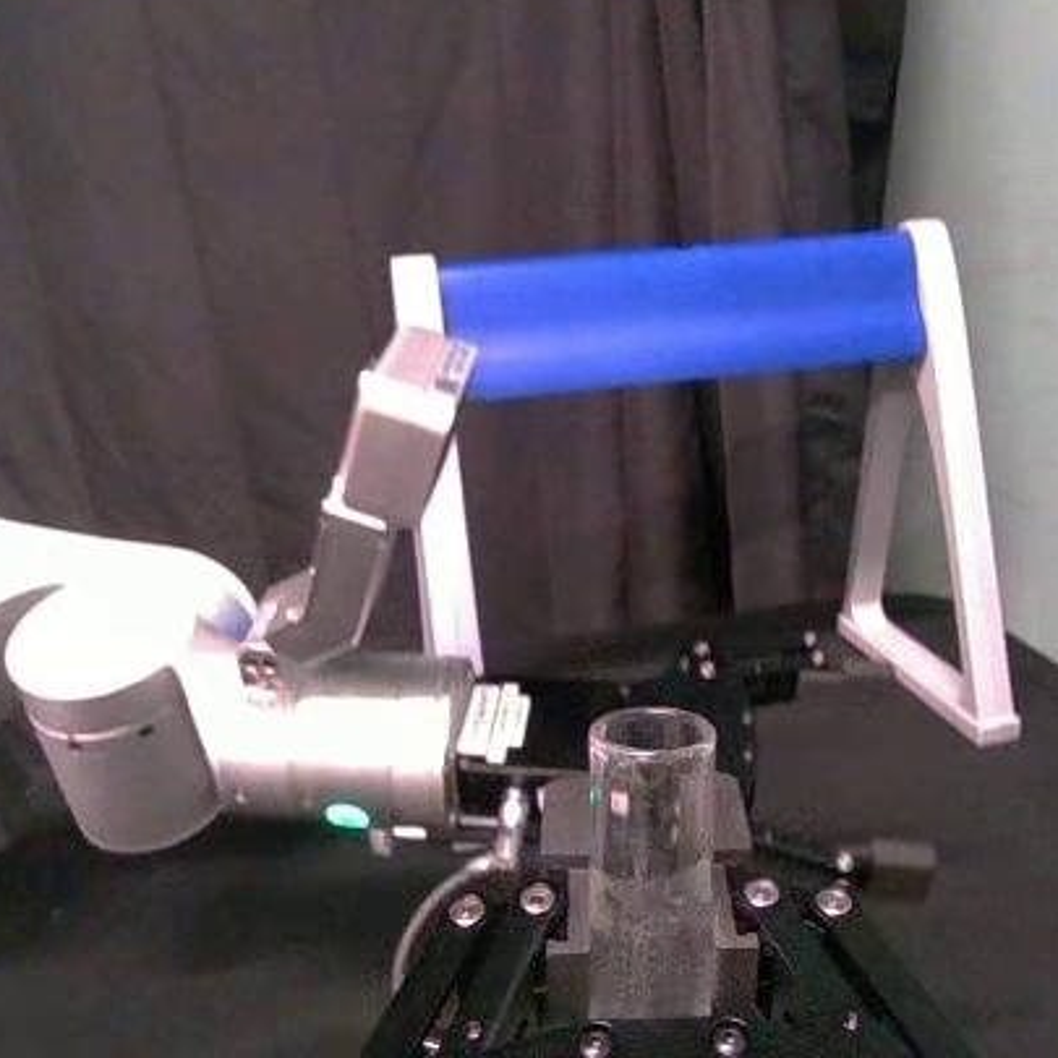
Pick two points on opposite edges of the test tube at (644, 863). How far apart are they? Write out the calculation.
Real span ≈ 1.7 cm
Edge pixels: (591, 863), (711, 863)
Span in pixels = 711 - 591 = 120 px
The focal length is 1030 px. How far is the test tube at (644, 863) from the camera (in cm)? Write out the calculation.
Depth = focal length · real span / span in pixels = 1030 · 1.7 / 120 = 14.6 cm
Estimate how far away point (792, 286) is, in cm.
53.9
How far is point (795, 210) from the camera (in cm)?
84.5
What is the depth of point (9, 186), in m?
1.167
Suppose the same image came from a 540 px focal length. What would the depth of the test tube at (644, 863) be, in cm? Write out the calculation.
Depth = focal length · real span / span in pixels = 540 · 1.7 / 120 = 7.7 cm
